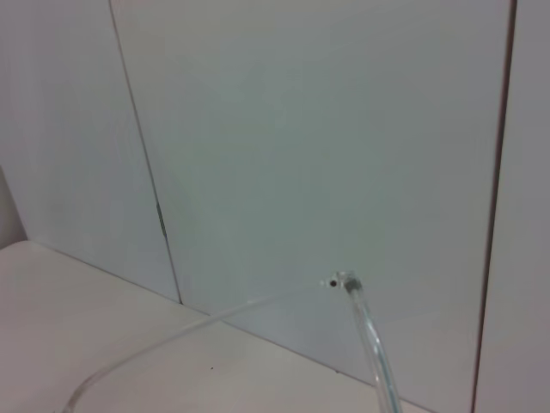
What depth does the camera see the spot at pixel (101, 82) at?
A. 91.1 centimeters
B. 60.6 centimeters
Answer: B
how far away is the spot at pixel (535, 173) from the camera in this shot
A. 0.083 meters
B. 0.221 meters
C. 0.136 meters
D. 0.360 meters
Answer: D
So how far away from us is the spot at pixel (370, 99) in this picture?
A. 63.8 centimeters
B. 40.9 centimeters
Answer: B
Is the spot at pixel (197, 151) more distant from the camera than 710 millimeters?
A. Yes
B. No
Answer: B
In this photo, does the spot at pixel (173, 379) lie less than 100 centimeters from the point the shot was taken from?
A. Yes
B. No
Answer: A
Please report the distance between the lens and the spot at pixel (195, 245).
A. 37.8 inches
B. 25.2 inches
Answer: B
